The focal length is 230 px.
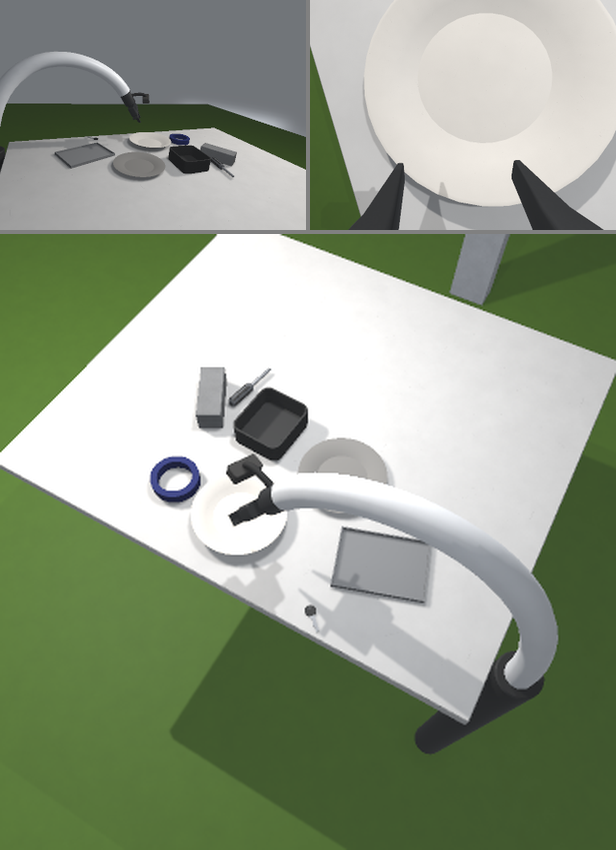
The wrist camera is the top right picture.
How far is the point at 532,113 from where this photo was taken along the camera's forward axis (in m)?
0.20

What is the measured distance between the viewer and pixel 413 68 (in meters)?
0.21

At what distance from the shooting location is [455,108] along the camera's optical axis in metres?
0.20

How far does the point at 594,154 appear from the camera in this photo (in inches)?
6.86

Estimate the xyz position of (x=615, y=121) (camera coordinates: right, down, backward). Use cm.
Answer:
(10.3, 0.3, -17.3)

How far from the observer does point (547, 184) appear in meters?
0.18

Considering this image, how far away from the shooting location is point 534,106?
0.20 metres

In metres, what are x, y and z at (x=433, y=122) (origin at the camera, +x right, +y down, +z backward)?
(-0.027, 0.006, -0.205)

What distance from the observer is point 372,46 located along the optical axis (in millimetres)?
192

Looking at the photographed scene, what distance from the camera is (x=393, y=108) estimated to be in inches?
7.81

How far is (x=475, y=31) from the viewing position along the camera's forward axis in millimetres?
204
